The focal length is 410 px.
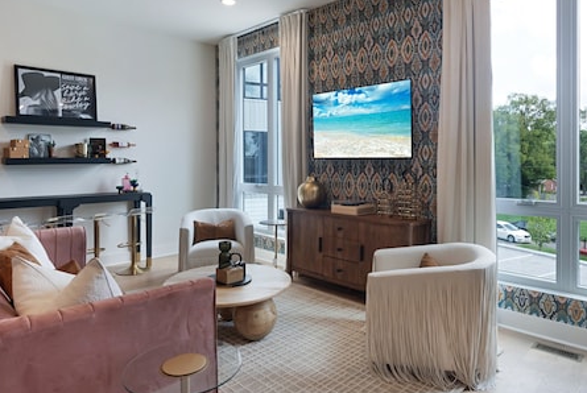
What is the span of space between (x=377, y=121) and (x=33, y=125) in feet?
11.7

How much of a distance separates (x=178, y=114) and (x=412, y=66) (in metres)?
3.25

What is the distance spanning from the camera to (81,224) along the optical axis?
4.76 m

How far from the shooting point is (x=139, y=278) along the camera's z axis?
174 inches

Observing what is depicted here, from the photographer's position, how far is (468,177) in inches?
120

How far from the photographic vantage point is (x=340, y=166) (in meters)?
4.19

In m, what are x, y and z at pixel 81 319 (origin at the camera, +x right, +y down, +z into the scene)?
(-0.71, 0.41, 1.44)

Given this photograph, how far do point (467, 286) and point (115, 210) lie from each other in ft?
13.6

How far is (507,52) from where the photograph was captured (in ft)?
10.0

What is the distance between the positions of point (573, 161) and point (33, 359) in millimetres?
3146

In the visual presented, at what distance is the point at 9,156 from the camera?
4.15m

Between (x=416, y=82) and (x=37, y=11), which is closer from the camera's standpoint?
(x=416, y=82)

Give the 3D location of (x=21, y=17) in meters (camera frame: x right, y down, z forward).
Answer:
(-2.78, -1.84, 4.22)

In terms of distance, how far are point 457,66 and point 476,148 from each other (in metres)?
0.64

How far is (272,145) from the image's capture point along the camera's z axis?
513 centimetres

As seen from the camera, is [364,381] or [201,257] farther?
[201,257]

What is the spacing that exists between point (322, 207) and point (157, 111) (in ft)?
8.59

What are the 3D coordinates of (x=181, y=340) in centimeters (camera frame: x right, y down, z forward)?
(-44, 56, 167)

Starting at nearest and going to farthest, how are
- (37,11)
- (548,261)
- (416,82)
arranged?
(548,261), (416,82), (37,11)

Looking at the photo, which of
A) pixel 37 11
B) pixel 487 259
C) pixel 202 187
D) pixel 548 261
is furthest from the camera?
pixel 202 187

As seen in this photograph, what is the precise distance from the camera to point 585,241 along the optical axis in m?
2.76

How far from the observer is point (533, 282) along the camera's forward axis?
9.83 ft

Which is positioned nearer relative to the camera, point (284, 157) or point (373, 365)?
point (373, 365)
